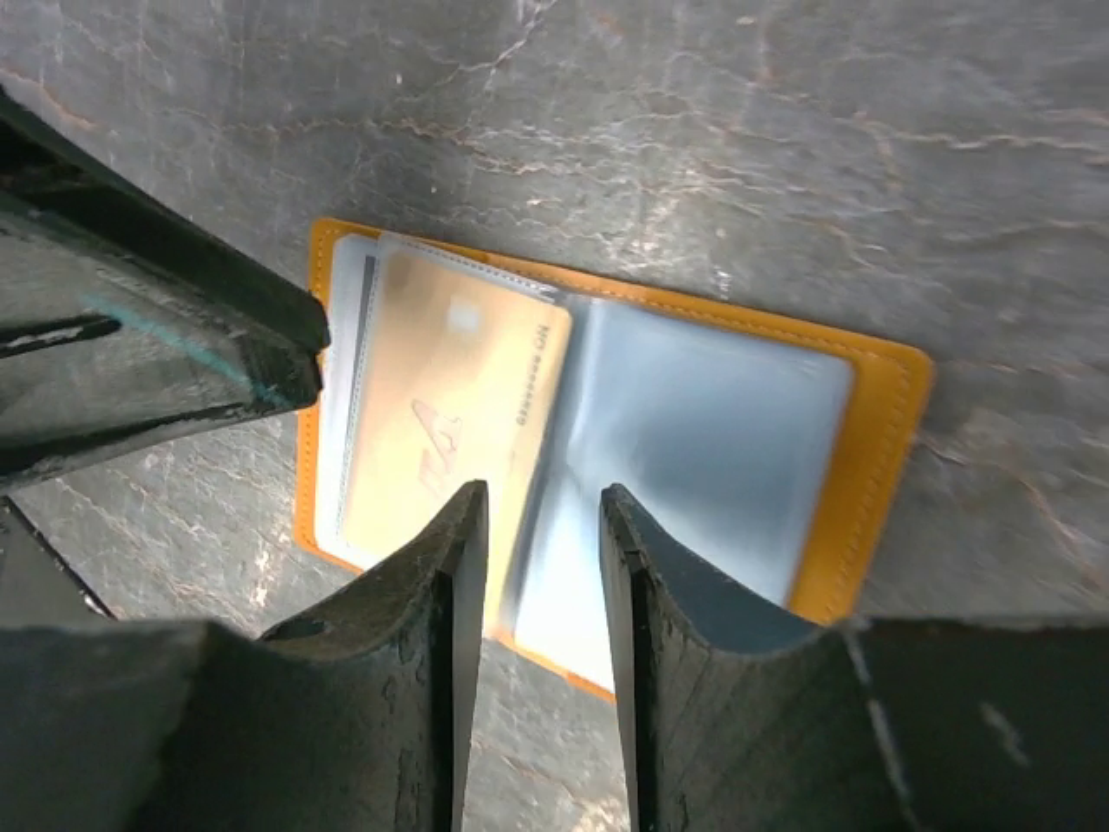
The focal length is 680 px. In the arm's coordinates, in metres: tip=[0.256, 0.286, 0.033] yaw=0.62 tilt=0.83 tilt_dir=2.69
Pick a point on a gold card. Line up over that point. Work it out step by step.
Gold card: at (463, 354)
Spot straight below the gripper: (585, 473)
Gap right in the picture ≈ -0.028 m
Gap up in the picture ≈ 0.029 m
Picture right, in the arm's axes = (cos(yaw), sin(yaw)) = (cos(0.62), sin(0.62)) = (0.814, 0.581)
Picture up, in the arm's axes = (-sin(yaw), cos(yaw)) = (-0.581, 0.814)
Move = gap right × picture right + gap up × picture up = -0.028 × (0.814, 0.581) + 0.029 × (-0.581, 0.814) = (-0.040, 0.007) m
New position = tip + move = (0.256, 0.286) + (-0.040, 0.007) = (0.216, 0.293) m
Distance to move = √((-0.040)² + 0.007²) = 0.041 m
Already lined up (within 0.02 m)? 0.041 ≥ 0.02, so no
